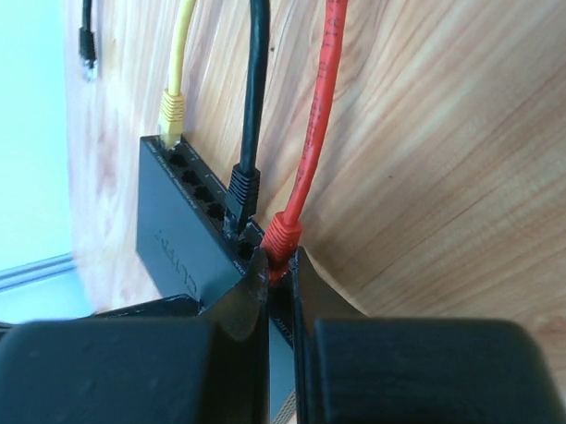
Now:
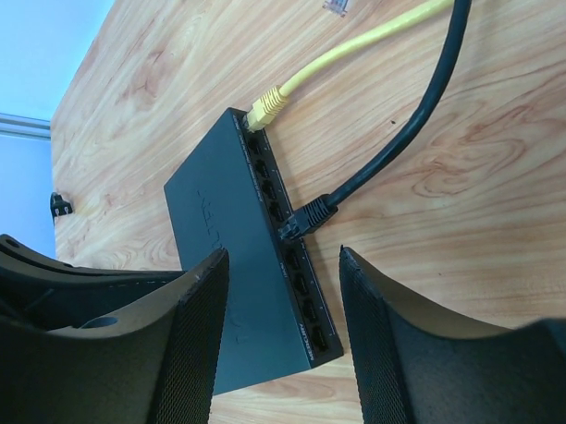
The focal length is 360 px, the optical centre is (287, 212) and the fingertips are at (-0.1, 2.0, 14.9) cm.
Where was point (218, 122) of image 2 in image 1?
[140, 156]
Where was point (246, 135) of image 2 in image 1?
[166, 154]
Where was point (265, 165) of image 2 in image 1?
[196, 174]
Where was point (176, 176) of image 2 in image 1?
[138, 233]
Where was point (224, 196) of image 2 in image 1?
[171, 225]
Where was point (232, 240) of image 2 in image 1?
[197, 265]
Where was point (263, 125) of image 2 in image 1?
[177, 136]
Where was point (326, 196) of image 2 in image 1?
[238, 164]
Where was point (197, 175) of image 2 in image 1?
[148, 219]
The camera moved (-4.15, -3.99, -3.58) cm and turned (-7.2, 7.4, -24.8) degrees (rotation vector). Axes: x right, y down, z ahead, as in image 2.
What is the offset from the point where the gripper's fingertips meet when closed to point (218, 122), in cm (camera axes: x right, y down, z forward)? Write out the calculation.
Match in image 1: (140, 156)
Lens distortion: small
With the camera's turn undone = (140, 156) rotated by (7.2, -7.4, 24.8) degrees = (129, 31)
Disparity in y = 31 − 122 = -91 px
Pixels from centre = 31 − 212 = -181 px
Depth = (focal length × move down − pixels from centre × move ahead) / disparity = (360 × (-3.99) − (-181) × (-3.58)) / (-91) = (-1436.4 − 647.98) / (-91) = -2084.38 / (-91) = 22.9 cm
Right of the camera = (x − centre x) × depth / focal length = (218 − 287) × 22.9 / 360 = -4.4 cm
Down from the camera = (y − centre y) × depth / focal length = (122 − 212) × 22.9 / 360 = -5.7 cm
From the fingertips = (right, down, depth) − fingertips = (-4.4, -5.7, 22.9) − (-0.1, 2.0, 14.9) = (-4.3, -7.7, 8.0) cm
Between the fingers? no
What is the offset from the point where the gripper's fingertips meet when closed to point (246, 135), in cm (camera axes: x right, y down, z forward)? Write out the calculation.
Match in image 1: (166, 154)
Lens distortion: small
With the camera's turn undone = (166, 154) rotated by (7.2, -7.4, 24.8) degrees = (157, 43)
Disparity in y = 43 − 135 = -92 px
Pixels from centre = 43 − 212 = -169 px
Depth = (focal length × move down − pixels from centre × move ahead) / disparity = (360 × (-3.99) − (-169) × (-3.58)) / (-92) = (-1436.4 − 605.02) / (-92) = -2041.42 / (-92) = 22.2 cm
Right of the camera = (x − centre x) × depth / focal length = (246 − 287) × 22.2 / 360 = -2.5 cm
Down from the camera = (y − centre y) × depth / focal length = (135 − 212) × 22.2 / 360 = -4.7 cm
From the fingertips = (right, down, depth) − fingertips = (-2.5, -4.7, 22.2) − (-0.1, 2.0, 14.9) = (-2.4, -6.7, 7.3) cm
Between the fingers? no
